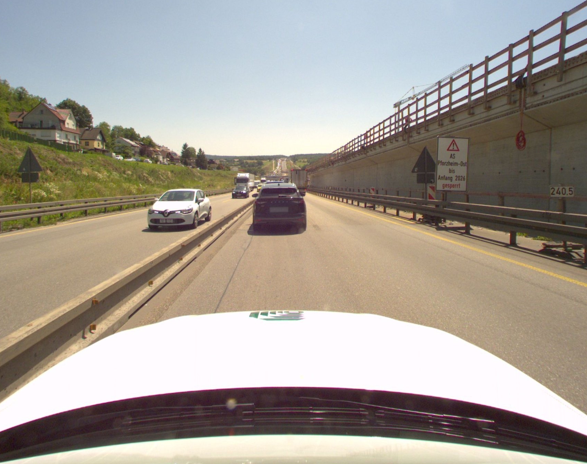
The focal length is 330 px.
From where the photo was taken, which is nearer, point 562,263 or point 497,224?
point 562,263

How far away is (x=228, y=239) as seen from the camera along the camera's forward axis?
31.4 ft

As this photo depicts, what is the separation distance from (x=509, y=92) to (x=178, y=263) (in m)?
12.4

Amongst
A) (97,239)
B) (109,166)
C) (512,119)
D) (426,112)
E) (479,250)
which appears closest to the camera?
(479,250)

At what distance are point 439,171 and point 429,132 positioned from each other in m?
7.09

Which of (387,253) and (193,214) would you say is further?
(193,214)

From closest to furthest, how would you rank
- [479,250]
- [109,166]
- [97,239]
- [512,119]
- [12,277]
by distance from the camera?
[12,277]
[479,250]
[97,239]
[512,119]
[109,166]

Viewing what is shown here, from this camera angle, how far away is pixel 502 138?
555 inches

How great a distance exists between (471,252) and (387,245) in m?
1.78

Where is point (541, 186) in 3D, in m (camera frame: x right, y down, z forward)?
(8.70, -1.63, 12.28)

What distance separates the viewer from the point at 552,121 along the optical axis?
1123cm

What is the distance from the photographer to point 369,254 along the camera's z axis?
757 centimetres

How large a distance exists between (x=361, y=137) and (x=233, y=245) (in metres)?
27.0

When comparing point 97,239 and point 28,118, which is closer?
point 97,239

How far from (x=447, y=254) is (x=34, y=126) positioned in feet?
313

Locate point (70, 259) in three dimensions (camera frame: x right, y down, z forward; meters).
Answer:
(-4.74, 0.57, 6.95)

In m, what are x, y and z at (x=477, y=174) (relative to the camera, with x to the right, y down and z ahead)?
(8.62, -2.72, 16.11)

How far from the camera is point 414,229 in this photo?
37.0 ft

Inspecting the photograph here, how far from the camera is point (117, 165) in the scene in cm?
4837

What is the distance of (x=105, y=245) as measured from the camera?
345 inches

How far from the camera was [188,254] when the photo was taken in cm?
678

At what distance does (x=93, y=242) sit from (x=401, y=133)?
1964cm

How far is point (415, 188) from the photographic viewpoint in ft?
63.4
